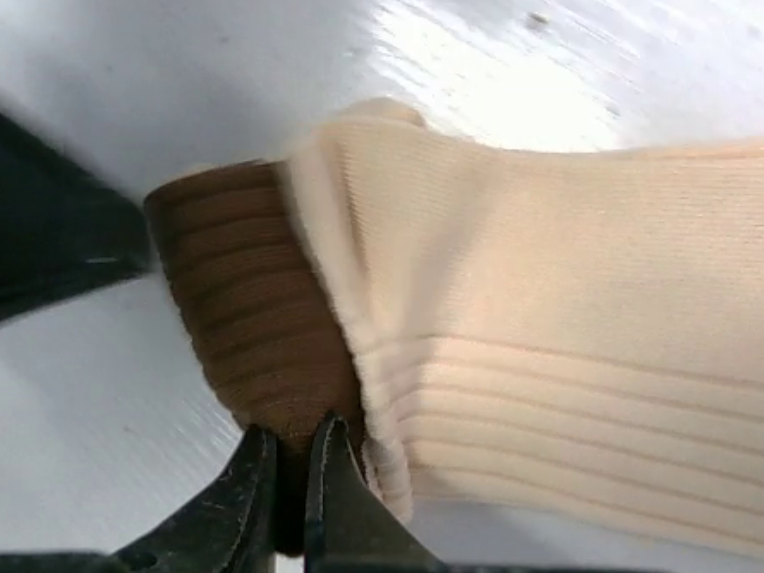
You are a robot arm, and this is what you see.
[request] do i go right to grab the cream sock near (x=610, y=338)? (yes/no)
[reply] Yes.
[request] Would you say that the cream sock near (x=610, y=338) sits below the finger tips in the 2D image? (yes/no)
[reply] No.
